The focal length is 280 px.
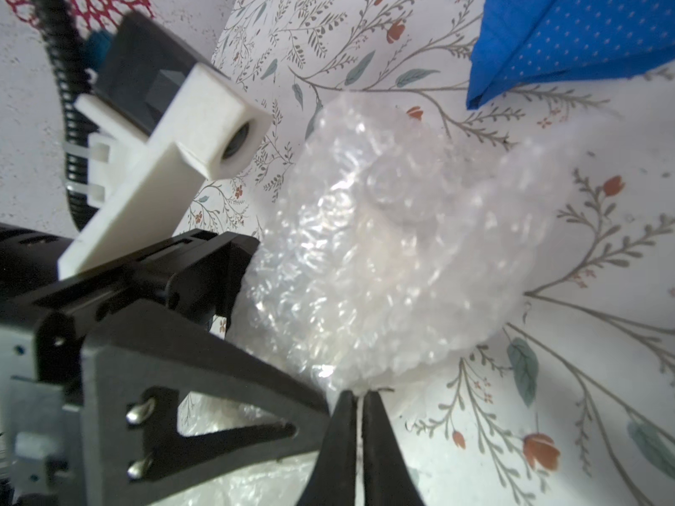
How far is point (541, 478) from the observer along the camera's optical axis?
99 mm

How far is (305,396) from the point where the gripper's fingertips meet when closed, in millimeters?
19

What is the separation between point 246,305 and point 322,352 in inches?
1.33

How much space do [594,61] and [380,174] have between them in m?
0.11

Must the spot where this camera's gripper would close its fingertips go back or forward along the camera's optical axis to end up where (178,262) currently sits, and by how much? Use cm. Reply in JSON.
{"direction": "forward", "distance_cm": 3.2}

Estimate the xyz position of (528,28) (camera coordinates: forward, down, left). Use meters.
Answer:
(0.108, -0.086, -0.078)

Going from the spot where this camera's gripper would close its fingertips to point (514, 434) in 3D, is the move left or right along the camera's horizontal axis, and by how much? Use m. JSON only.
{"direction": "right", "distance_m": 0.062}

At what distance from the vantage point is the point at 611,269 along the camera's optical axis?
9.6cm

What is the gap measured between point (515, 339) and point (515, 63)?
4.35 inches

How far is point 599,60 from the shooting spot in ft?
0.34

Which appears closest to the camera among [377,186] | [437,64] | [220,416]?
[377,186]

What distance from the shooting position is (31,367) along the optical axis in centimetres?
8.7

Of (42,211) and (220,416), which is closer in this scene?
(220,416)

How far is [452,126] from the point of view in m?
0.15

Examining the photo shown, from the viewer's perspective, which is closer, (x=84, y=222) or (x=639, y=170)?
(x=639, y=170)

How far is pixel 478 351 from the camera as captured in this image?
12.1 centimetres

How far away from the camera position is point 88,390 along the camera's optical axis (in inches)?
3.35

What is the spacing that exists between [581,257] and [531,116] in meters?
0.07

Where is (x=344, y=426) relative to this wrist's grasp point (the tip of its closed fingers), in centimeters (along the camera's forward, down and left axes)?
(-1.9, -0.6, 0.6)

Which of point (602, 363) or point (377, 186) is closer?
point (377, 186)

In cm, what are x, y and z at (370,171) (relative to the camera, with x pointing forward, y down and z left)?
(6.8, -1.8, -0.8)

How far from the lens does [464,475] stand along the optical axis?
0.381ft

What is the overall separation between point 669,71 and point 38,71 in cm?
65.0

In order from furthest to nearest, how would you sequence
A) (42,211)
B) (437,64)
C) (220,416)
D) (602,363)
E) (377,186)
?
(42,211), (437,64), (220,416), (602,363), (377,186)

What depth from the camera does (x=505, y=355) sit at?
114 millimetres

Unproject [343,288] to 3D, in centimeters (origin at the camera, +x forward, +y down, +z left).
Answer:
(8.3, 1.0, -0.2)

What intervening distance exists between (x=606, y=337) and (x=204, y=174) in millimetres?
155
